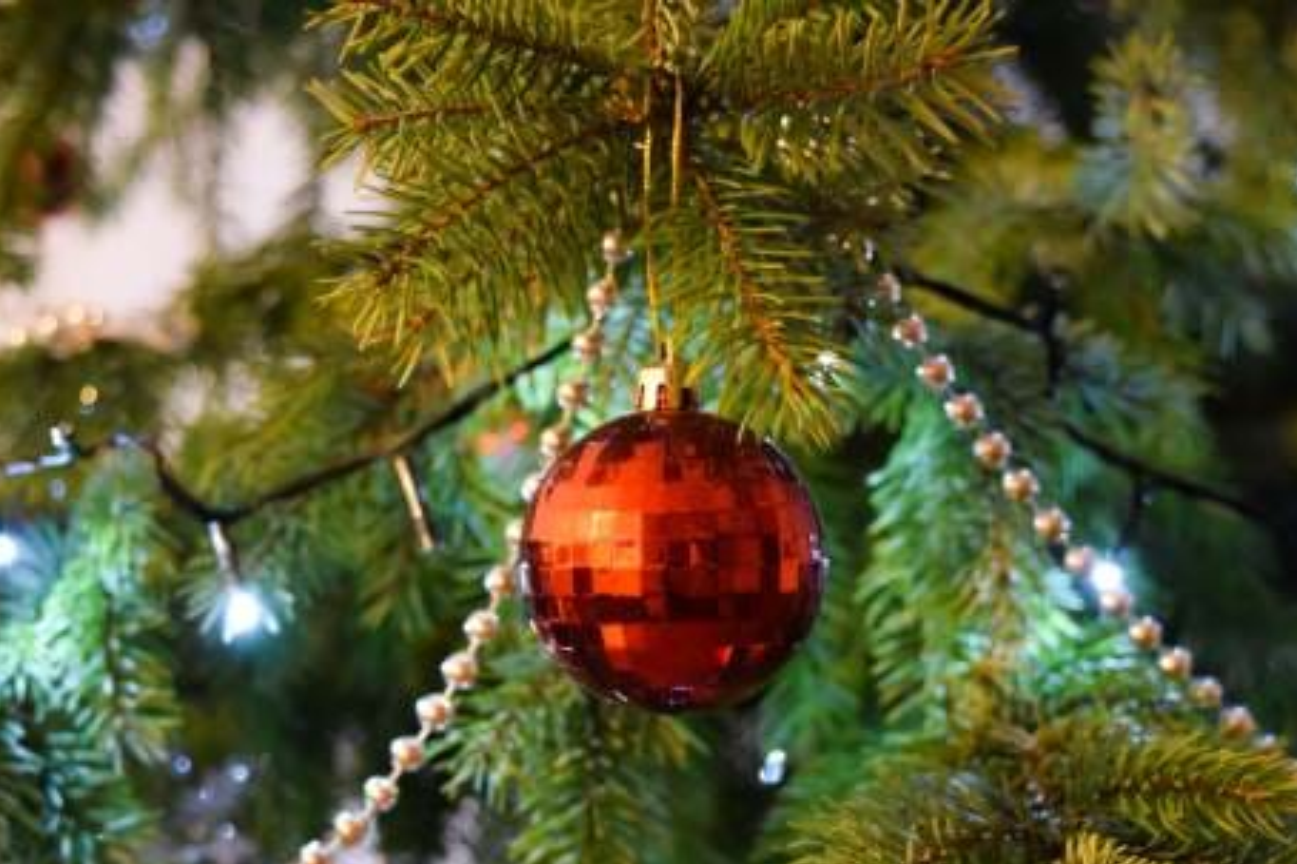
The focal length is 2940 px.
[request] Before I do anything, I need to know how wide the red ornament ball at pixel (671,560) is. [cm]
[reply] 6.0
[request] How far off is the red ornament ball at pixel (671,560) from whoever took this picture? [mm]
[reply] 579
